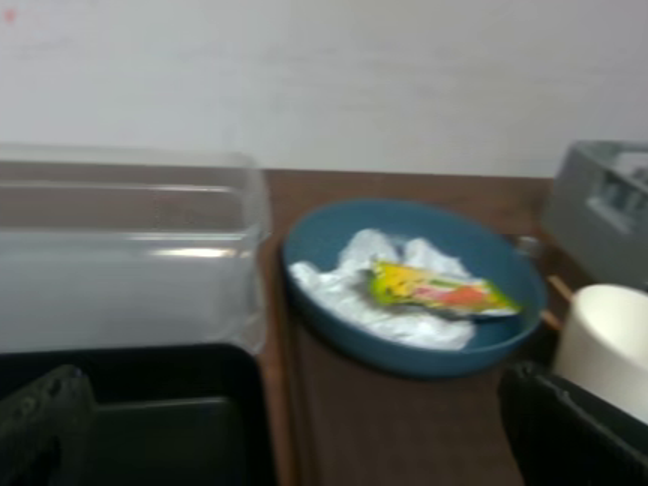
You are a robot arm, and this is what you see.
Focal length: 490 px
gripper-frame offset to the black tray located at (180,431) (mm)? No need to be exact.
left 67 millimetres, then down 171 millimetres, then forward 133 millimetres
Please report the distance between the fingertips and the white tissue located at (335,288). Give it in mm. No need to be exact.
315 millimetres
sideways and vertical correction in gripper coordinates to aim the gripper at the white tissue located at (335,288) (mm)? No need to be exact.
right 35 millimetres, then down 161 millimetres
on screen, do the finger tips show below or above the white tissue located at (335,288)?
below
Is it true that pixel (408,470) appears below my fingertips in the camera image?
yes
